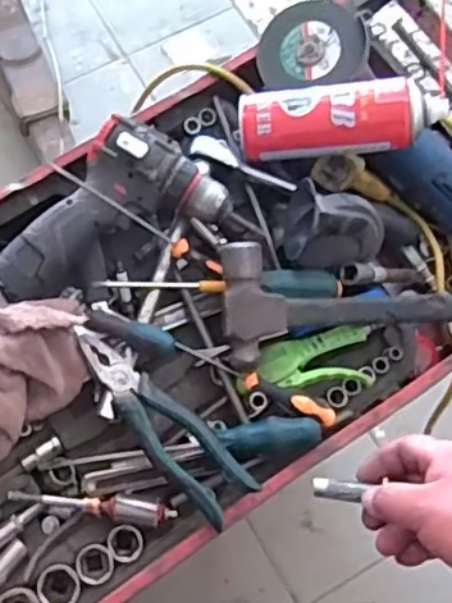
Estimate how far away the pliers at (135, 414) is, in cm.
62.5
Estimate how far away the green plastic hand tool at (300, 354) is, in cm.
66.9
